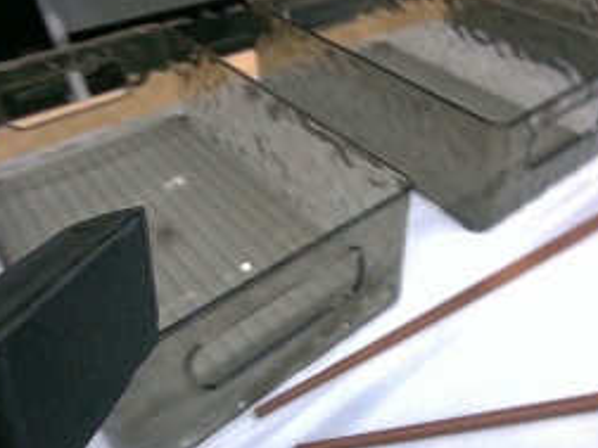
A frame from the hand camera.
### Checking: how far is the brown chopsticks at (449,309) from my camera right now (mm)?
roughly 264 millimetres

### What's the spatial distance between the brown chopsticks at (449,309) and the surface at (240,60) (mm)?
roughly 389 millimetres

### the depth at the surface at (335,3) (mm)?
roughly 470 millimetres

### which one closer to camera, the surface at (240,60) or the surface at (141,103)?
the surface at (141,103)

### Of the surface at (202,444) and the surface at (164,382), which sits deeper in the scene?
the surface at (202,444)

### Okay, the surface at (169,190) versus the surface at (359,228): which one's closer to the camera?
the surface at (359,228)

### How far are the surface at (164,382) and the surface at (141,103) from each other (mm)?
roughly 275 millimetres

